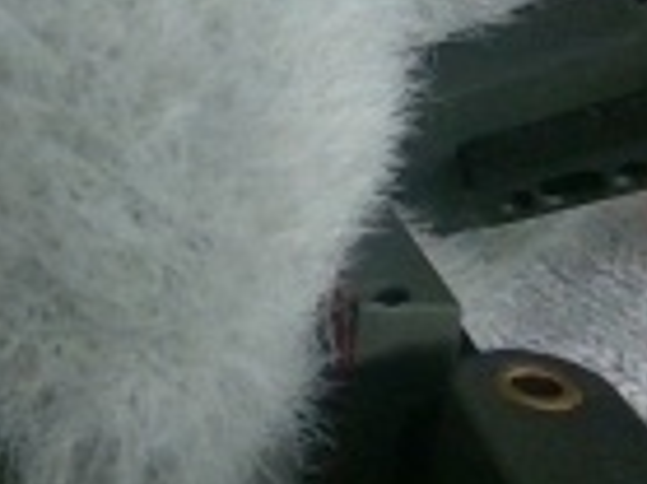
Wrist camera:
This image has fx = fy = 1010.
Tell me the distance from the viewpoint to pixel <216, 253>. [inches] Leave out the unit. 3.1
Where along the depth axis is pixel <118, 351>, counting from the camera in inches? Leave out the unit. 2.9
Less than 4 in between the lens and pixel <39, 262>? yes
How far would I have to move to get from pixel <39, 262> to pixel <132, 425> in a straight line in inches? Leave out the unit. 0.5
